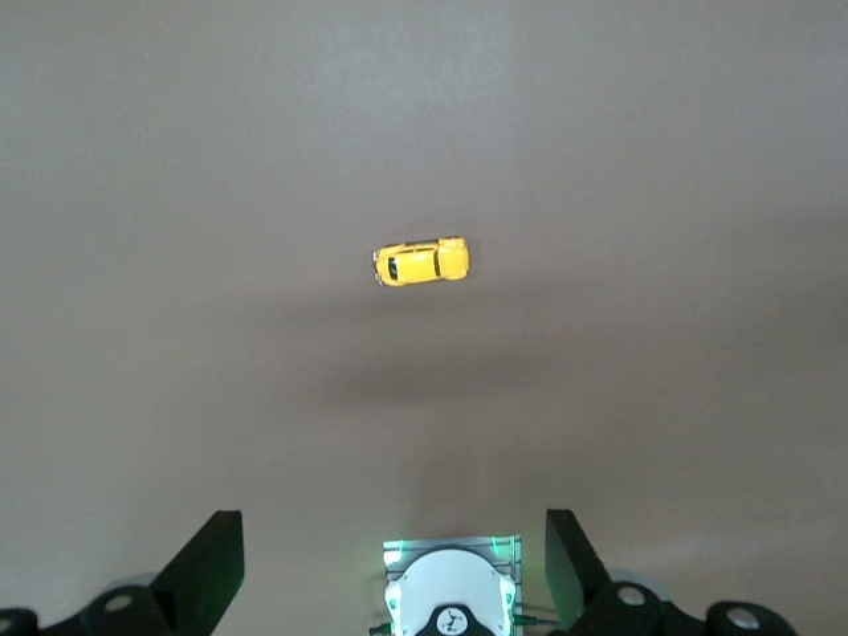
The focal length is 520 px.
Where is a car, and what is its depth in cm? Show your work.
Position in the image: (437, 259)
Edge pixels: (374, 267), (469, 256)
Span in pixels = √((469 - 374)² + (267 - 256)²) = 96 px
Actual span ≈ 10.8 cm
Depth = focal length × actual span / span in pixels = 520 × 10.8 / 96 = 58.5 cm
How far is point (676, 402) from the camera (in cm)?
66.2
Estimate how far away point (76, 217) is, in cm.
58.1
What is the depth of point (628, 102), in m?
0.554
